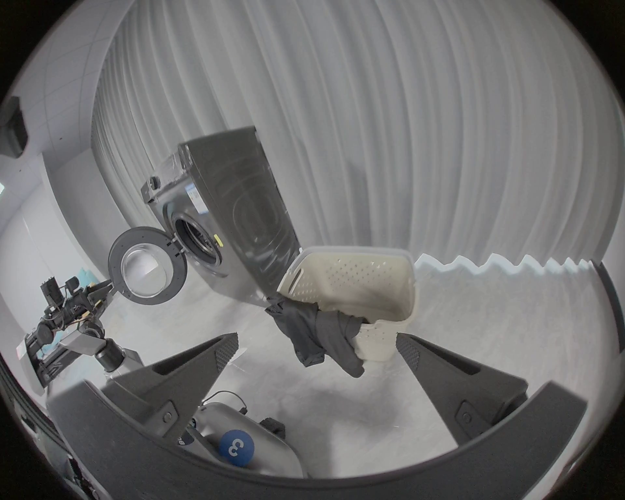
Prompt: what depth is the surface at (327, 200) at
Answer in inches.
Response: Approximately 31.5 inches.

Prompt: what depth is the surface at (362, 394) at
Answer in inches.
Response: Approximately 18.3 inches.

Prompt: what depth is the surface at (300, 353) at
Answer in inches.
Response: Approximately 19.2 inches.

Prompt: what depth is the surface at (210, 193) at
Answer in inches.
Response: Approximately 19.7 inches.

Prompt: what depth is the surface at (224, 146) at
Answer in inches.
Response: Approximately 20.6 inches.

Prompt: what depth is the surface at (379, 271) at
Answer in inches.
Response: Approximately 22.3 inches.

